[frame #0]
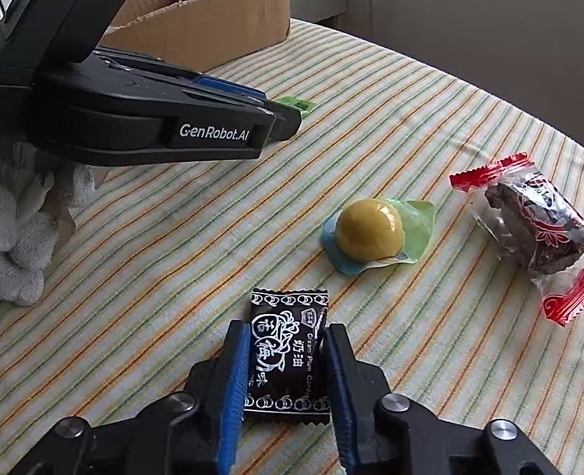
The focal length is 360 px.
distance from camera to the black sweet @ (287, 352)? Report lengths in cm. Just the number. 11.6
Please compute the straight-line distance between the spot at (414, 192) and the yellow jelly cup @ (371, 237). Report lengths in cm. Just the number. 4.9
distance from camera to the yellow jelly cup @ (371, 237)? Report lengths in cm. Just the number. 13.9
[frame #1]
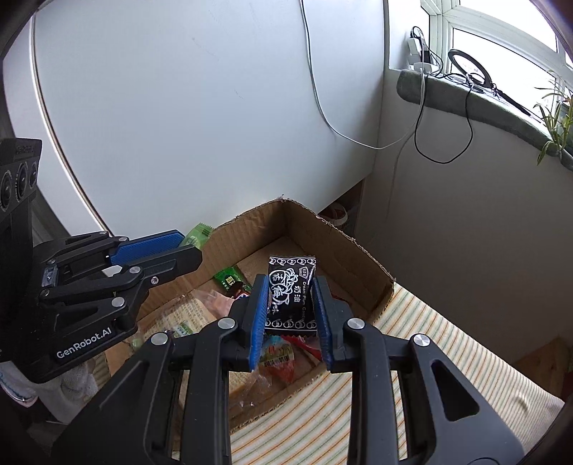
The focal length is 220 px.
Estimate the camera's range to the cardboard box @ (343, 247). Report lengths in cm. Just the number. 21.3
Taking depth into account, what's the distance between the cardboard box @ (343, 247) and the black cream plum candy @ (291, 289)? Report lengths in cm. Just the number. 11.3
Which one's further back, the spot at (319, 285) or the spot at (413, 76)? spot at (413, 76)
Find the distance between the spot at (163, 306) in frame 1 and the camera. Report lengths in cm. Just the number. 22.3
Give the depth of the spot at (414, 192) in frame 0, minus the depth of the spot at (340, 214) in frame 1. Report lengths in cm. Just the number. -50.9
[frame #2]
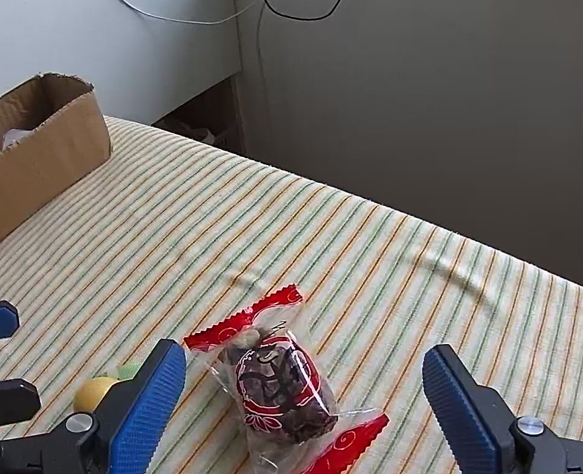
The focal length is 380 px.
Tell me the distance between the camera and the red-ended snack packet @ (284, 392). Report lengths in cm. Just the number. 12.4
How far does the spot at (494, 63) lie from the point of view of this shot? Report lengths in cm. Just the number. 43.5
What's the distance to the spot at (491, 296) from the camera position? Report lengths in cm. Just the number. 17.5
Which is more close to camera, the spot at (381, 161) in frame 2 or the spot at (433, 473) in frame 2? spot at (433, 473) in frame 2
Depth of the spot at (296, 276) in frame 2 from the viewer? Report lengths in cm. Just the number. 19.5
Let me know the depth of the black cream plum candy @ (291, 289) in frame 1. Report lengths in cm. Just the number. 11.5
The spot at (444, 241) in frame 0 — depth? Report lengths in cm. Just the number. 15.3
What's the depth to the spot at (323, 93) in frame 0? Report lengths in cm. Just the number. 22.4
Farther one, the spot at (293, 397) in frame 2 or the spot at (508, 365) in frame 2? spot at (508, 365) in frame 2
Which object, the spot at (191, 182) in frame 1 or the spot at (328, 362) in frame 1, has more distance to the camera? spot at (191, 182) in frame 1
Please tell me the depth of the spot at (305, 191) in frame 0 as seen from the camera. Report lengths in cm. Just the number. 17.3
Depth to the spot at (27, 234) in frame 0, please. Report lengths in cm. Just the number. 11.6
